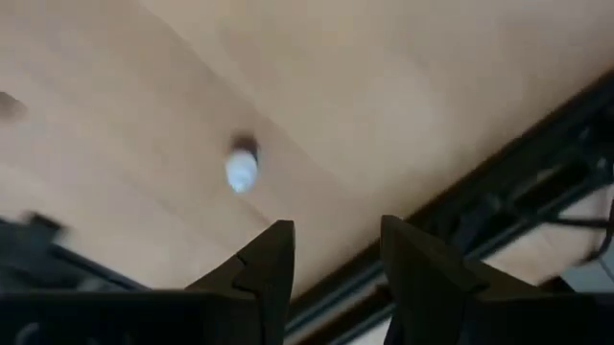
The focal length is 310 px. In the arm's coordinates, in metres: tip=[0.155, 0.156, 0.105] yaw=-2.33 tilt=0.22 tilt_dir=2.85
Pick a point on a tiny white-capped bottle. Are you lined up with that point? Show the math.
Tiny white-capped bottle: at (242, 171)
Spot straight below the gripper: (308, 115)
Error right in the picture ≈ -0.042 m
Error up in the picture ≈ -0.020 m
Picture right, in the arm's axes = (cos(yaw), sin(yaw)) = (cos(-2.33), sin(-2.33)) = (-0.688, -0.725)
Picture up, in the arm's axes = (-sin(yaw), cos(yaw)) = (0.725, -0.688)
Move = error right * picture right + error up * picture up = -0.042 * (-0.688, -0.725) + (-0.020) * (0.725, -0.688) = (0.014, 0.044) m
Goal = tip + move = (0.155, 0.156) + (0.014, 0.044) = (0.169, 0.200) m
Distance to move = sqrt(0.014^2 + 0.044^2) = 0.046 m
Lined up (within 0.02 m)? 0.046 >= 0.02, so no
